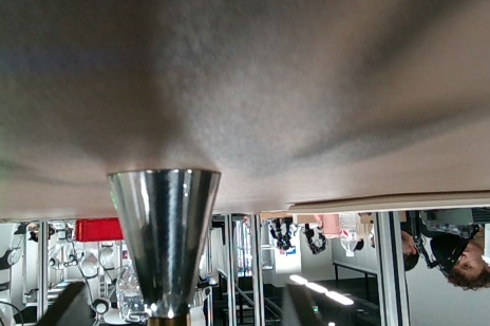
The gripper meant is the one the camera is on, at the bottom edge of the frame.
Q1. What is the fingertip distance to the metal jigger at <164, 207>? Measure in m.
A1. 0.056 m.

